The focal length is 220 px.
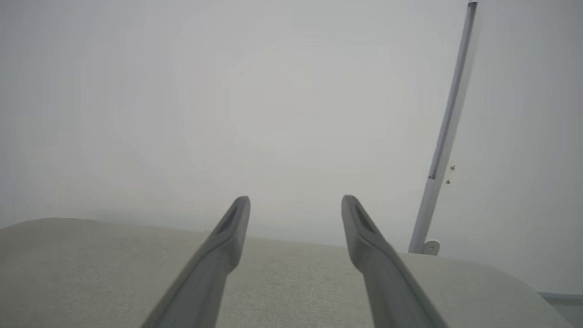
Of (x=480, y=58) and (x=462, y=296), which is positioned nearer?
(x=462, y=296)

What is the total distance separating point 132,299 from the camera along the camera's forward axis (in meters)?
0.299

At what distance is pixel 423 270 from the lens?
0.383 meters

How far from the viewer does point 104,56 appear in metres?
0.510

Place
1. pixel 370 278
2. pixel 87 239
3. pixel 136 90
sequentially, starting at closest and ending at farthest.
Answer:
pixel 370 278 < pixel 87 239 < pixel 136 90

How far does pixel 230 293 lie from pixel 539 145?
29.93 inches

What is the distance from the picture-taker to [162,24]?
483 millimetres

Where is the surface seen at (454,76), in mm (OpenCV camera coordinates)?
(352, -183, 476)

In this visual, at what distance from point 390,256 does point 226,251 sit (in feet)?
0.190

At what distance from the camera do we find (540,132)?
1.699 feet

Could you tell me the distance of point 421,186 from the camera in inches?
21.59

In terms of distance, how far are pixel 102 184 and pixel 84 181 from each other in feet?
0.189

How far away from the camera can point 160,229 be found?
47.7 cm

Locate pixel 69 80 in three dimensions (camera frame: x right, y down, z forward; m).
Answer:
(-0.544, -0.200, 0.533)

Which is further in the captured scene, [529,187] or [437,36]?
[529,187]

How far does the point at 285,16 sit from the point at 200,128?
31.3cm

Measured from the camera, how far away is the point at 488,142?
535 millimetres

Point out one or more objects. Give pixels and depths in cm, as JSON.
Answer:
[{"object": "thin grey pole", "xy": [444, 136], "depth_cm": 52.2}]
